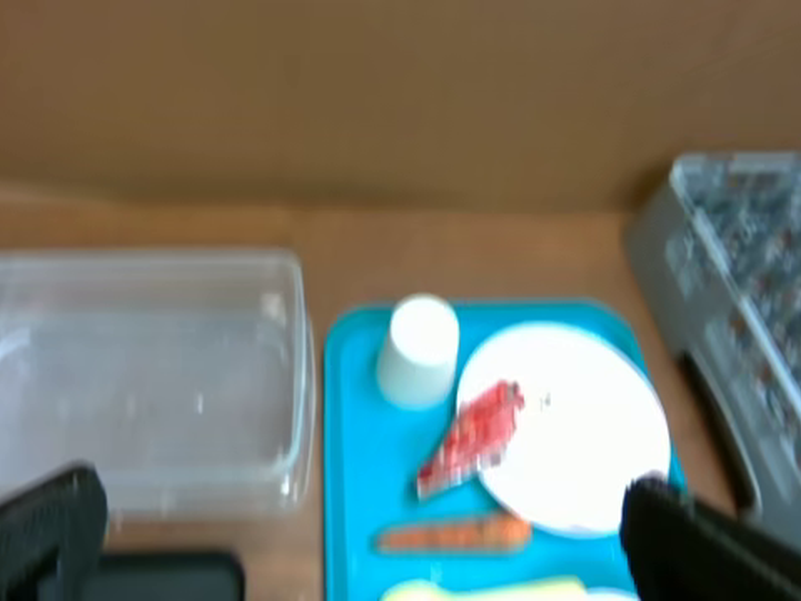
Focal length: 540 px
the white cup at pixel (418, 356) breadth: 5.8 cm.
